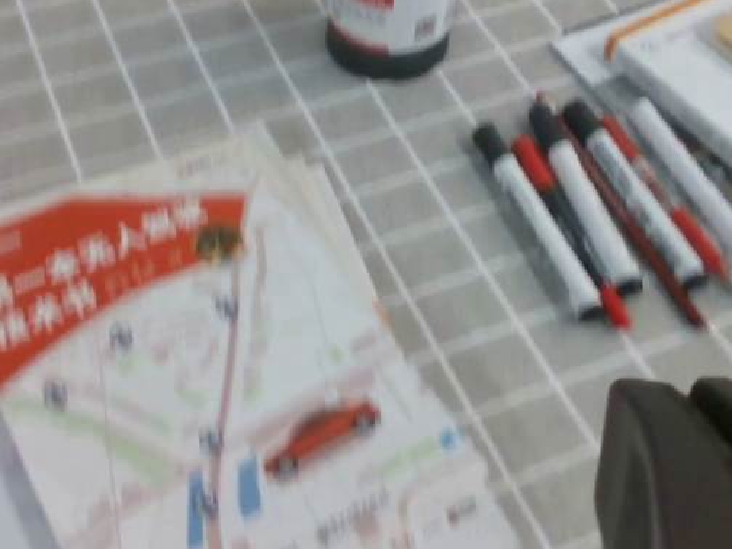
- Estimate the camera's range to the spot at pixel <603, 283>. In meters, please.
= 0.474
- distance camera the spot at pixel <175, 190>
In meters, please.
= 0.465
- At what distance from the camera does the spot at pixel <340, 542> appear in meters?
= 0.369
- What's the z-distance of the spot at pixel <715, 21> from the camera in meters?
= 0.578
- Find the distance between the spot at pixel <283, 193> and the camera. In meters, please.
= 0.468
